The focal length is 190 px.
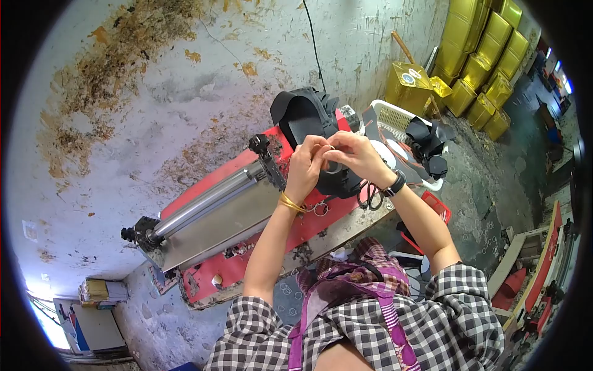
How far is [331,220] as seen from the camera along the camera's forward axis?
0.616 meters

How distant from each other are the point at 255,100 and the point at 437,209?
1369 mm

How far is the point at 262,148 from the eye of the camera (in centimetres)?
40.1

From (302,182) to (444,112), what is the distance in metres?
1.901

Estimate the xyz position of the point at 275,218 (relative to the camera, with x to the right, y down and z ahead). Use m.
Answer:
(-0.040, 0.061, 0.341)

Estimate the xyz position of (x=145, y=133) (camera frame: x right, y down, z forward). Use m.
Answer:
(-0.645, -0.220, 0.596)

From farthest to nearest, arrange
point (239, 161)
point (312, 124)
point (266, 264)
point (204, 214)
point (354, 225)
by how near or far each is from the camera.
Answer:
point (239, 161)
point (354, 225)
point (204, 214)
point (312, 124)
point (266, 264)

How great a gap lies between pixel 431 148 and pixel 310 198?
2.187 feet

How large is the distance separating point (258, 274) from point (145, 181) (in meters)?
0.893

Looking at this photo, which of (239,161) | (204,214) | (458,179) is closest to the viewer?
(204,214)

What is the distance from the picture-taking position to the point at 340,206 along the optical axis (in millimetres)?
625

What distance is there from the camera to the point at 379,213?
594 mm

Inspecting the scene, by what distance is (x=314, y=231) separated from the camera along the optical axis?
612 mm

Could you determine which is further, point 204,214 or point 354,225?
point 354,225

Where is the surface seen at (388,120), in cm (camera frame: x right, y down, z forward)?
(51.6, -36.3, 93.8)

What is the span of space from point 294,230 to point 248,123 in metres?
0.610

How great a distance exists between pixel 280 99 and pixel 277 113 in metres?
0.038

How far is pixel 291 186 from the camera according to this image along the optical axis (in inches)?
13.13

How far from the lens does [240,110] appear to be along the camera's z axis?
2.740ft

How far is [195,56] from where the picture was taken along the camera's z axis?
1.599ft

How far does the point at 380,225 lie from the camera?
122.5cm

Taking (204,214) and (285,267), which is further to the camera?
(285,267)
